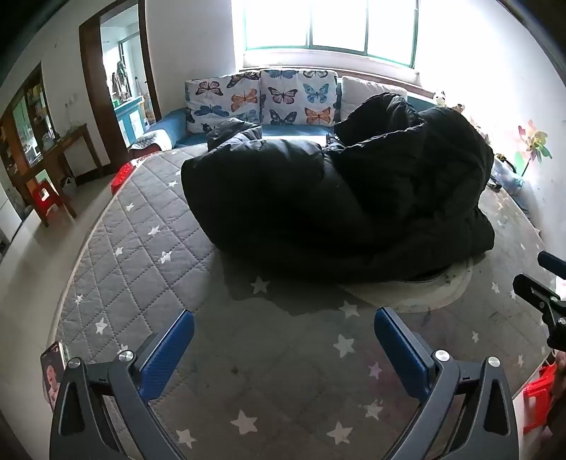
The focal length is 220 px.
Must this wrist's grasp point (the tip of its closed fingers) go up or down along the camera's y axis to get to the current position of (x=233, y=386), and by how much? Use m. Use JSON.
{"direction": "down", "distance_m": 0.127}

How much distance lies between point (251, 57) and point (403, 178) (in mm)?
2986

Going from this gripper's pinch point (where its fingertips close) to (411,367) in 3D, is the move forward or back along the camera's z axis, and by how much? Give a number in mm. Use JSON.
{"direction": "back", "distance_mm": 64}

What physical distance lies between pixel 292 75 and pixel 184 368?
7.234 feet

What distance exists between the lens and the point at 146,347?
2.85 inches

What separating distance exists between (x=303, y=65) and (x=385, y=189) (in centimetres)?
293.5

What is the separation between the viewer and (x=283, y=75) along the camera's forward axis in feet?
5.208

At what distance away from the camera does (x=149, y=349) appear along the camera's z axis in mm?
72

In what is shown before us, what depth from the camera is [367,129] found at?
0.290m

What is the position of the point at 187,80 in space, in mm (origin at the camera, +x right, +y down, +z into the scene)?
(-1077, -1831, 1764)

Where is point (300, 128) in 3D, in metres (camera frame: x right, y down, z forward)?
(0.169, -1.075, 1.851)

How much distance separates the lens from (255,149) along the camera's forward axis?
7.82 inches

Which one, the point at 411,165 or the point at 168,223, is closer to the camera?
the point at 411,165

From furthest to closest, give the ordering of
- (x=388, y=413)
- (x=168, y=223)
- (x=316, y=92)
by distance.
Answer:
1. (x=316, y=92)
2. (x=168, y=223)
3. (x=388, y=413)

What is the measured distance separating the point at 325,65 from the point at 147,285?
121.39 inches

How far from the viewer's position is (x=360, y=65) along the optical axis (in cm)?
206.4

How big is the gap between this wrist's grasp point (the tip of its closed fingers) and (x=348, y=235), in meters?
0.133

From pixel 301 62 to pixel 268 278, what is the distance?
9.790ft

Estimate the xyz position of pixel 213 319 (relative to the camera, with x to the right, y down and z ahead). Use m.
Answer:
(-0.090, 0.099, 0.257)

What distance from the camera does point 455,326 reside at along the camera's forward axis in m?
0.227

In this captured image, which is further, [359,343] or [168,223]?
[168,223]

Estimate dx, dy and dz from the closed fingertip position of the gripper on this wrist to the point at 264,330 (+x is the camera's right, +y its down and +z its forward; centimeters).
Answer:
(-2.2, 7.2, 11.8)

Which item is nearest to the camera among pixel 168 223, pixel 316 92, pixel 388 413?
pixel 388 413

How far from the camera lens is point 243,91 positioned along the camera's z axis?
1.687m

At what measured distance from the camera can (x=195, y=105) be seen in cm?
172.5

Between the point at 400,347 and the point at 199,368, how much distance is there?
227 mm

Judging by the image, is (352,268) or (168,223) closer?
(352,268)
